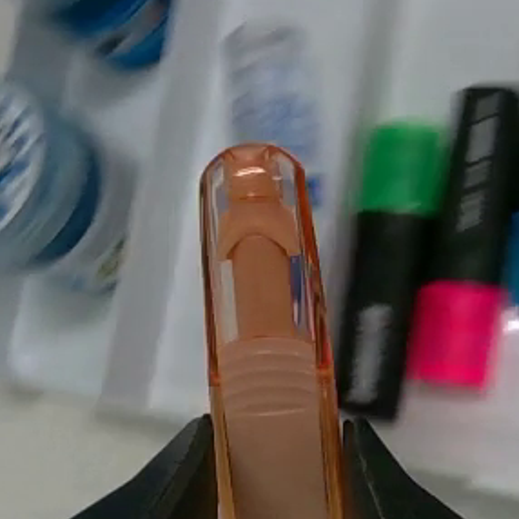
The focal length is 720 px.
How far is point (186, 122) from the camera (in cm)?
29.7
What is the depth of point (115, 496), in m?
0.101
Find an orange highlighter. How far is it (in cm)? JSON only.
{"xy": [265, 334], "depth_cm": 13.6}
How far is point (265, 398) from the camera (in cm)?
13.5
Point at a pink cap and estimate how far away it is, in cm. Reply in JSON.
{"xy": [456, 331], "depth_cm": 23.4}
